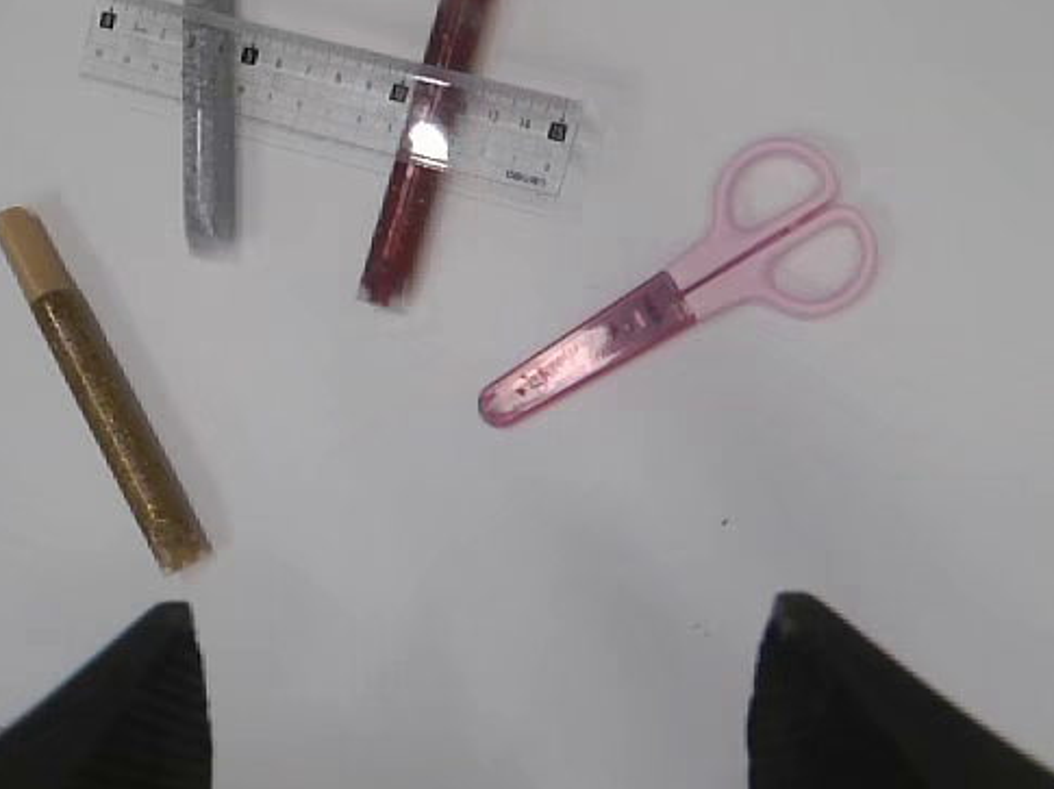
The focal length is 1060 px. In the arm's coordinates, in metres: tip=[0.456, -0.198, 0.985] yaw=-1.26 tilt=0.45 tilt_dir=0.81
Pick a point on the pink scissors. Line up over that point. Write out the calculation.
Pink scissors: pixel (685, 316)
Where the gripper would land: (611, 470)
Error right in the image ≈ 0.021 m
Error up in the image ≈ 0.046 m
Image right, in the arm's axes = (cos(yaw), sin(yaw)) = (cos(-1.26), sin(-1.26)) = (0.306, -0.952)
Image up, in the arm's axes = (-sin(yaw), cos(yaw)) = (0.952, 0.306)
Move = error right · image right + error up · image up = 0.021 · (0.306, -0.952) + 0.046 · (0.952, 0.306) = (0.050, -0.006) m
Target = tip + move = (0.456, -0.198) + (0.050, -0.006) = (0.506, -0.204) m
Length of the move = √(0.050² + (-0.006)²) = 0.050 m
Lined up already (within 0.02 m)? 0.050 ≥ 0.02, so no
